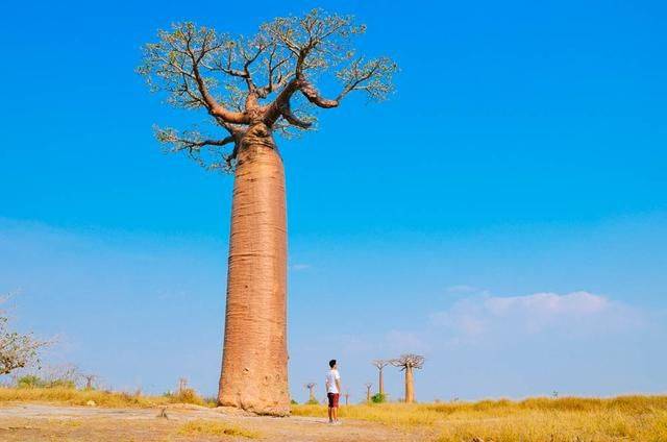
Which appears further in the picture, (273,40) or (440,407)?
(440,407)

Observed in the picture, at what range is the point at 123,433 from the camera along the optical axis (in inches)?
247

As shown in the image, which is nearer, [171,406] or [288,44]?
[171,406]

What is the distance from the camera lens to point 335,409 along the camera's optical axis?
959 centimetres

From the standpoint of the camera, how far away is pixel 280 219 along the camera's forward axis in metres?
11.2

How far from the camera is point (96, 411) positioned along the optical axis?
9.10 m

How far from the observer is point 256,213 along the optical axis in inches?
432

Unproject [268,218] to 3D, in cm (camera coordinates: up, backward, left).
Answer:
(5, -1096, 114)

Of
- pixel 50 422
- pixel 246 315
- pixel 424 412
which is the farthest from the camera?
pixel 424 412

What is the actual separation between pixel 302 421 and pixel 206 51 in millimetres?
7059

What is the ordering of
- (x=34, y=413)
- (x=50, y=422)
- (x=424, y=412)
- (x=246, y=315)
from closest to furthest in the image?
(x=50, y=422) < (x=34, y=413) < (x=246, y=315) < (x=424, y=412)

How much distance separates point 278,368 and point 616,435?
5321 mm

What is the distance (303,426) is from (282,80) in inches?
284

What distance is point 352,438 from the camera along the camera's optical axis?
7.08 metres

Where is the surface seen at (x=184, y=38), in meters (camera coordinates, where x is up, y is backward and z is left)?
(3.43, -11.75, 2.78)

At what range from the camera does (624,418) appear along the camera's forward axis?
26.9ft

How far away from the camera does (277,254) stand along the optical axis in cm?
1091

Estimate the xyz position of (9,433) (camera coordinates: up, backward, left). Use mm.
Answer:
(-2029, -6000, 3096)

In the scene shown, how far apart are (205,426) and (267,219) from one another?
15.4 feet

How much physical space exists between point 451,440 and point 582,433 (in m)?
1.51

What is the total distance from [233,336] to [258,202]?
2344mm

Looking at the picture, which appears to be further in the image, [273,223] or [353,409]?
[353,409]

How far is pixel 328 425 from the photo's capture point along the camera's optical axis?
8.87m
